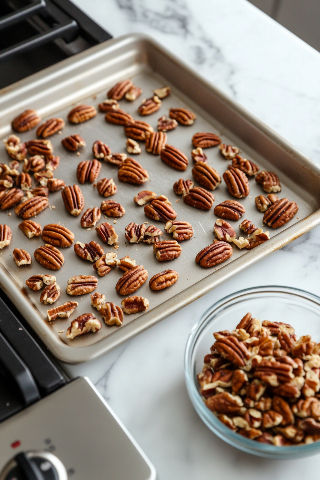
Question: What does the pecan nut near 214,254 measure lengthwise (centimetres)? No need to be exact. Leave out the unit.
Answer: 3

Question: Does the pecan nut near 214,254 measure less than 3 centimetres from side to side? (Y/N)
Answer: Y

